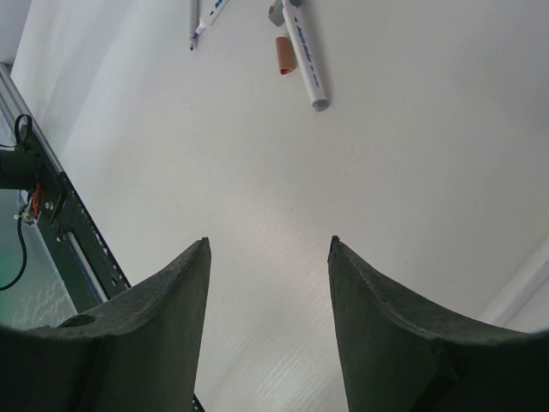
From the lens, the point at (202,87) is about 15.4 inches away.
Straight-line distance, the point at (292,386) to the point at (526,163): 9.8 inches.
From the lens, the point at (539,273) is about 8.5 inches away.
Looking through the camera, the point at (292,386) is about 12.7 inches away.
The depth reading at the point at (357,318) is 3.9 inches.
